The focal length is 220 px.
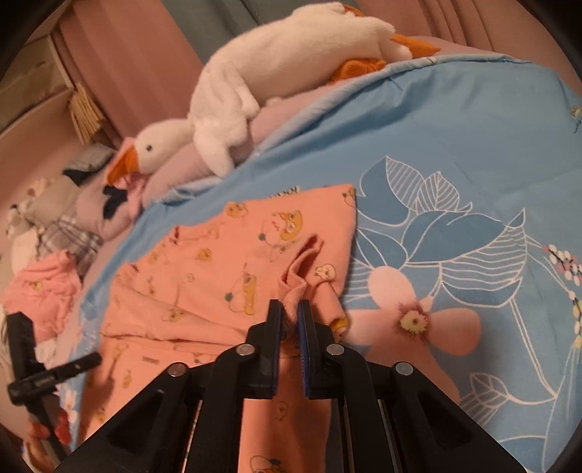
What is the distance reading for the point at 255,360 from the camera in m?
0.075

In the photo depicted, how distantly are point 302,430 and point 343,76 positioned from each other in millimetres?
484

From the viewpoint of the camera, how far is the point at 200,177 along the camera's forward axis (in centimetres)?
39.8

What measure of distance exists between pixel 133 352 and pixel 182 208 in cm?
26.4

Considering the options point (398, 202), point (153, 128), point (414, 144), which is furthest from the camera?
point (153, 128)

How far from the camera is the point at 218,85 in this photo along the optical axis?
31.7 cm

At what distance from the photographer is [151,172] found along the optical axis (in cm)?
49.7

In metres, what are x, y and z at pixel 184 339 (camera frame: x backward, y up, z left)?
(-0.158, -0.073, 0.086)

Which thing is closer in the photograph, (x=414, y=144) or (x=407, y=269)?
(x=407, y=269)

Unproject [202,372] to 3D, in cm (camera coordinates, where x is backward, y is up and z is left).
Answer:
(-7.1, -4.6, 3.3)

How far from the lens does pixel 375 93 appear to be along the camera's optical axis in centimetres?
23.1

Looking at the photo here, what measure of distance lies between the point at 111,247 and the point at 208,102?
54.4 centimetres

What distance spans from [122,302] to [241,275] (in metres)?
0.200

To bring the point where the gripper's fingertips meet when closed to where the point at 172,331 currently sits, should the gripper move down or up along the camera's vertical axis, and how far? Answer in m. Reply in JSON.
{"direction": "down", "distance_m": 0.033}

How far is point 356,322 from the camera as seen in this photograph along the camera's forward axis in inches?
4.74

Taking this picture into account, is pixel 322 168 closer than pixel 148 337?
No

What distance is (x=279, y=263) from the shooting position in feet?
0.559

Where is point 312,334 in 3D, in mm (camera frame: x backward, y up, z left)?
(-89, -36, -10)

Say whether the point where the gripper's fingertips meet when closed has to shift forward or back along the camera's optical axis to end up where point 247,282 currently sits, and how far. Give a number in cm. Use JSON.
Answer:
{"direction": "forward", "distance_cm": 4.6}

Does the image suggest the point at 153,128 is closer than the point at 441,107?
No

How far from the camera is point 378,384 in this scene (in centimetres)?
6.4

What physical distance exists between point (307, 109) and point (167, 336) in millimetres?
319

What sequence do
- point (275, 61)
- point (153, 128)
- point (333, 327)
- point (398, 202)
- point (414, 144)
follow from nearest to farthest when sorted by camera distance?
point (333, 327)
point (398, 202)
point (414, 144)
point (275, 61)
point (153, 128)

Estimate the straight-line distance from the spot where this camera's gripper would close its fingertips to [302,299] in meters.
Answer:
0.009

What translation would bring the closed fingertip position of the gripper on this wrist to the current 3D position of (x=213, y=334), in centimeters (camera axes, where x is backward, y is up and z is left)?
(-1.9, -2.6, 5.6)

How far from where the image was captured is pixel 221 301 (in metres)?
0.175

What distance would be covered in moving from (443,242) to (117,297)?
1.254ft
